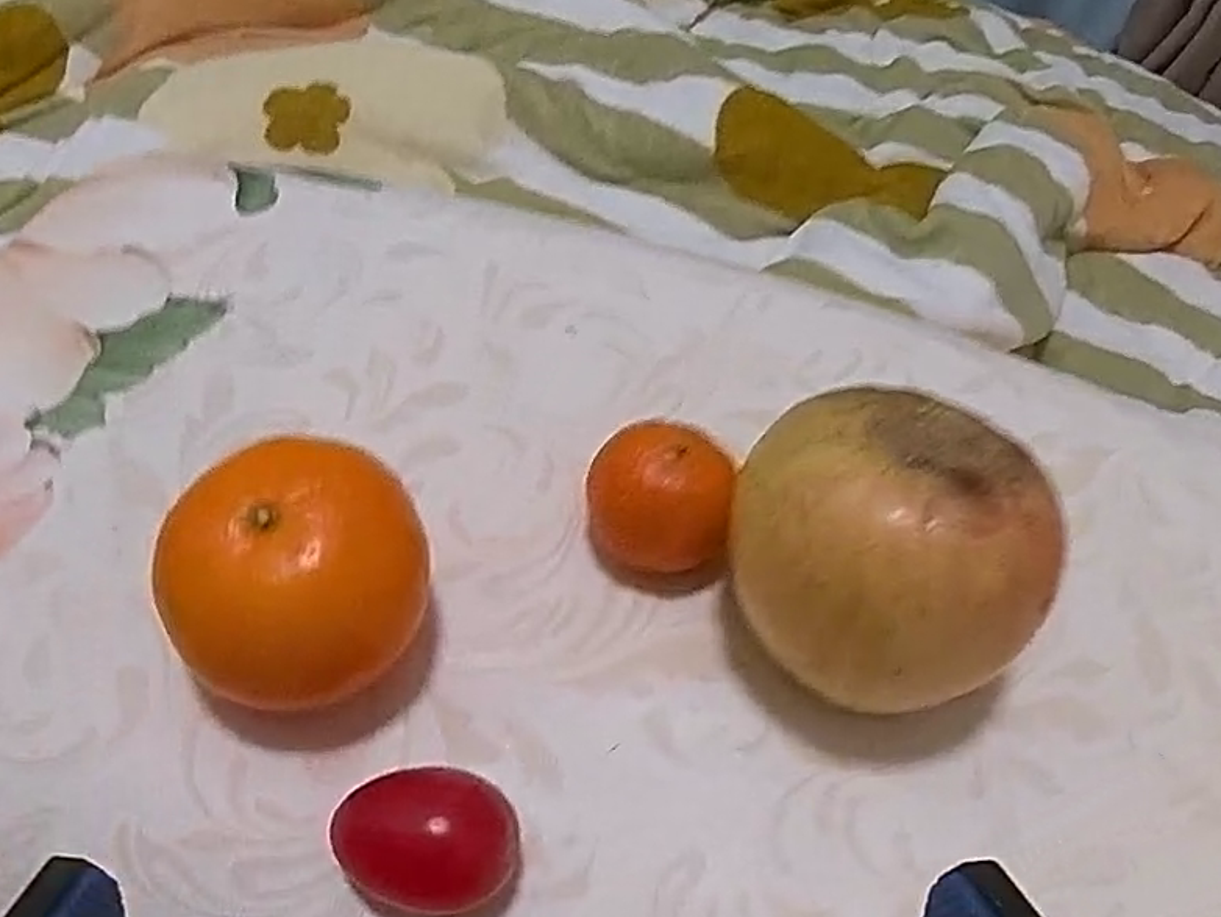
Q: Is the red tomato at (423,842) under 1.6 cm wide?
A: No
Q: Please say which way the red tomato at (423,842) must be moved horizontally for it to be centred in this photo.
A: Right
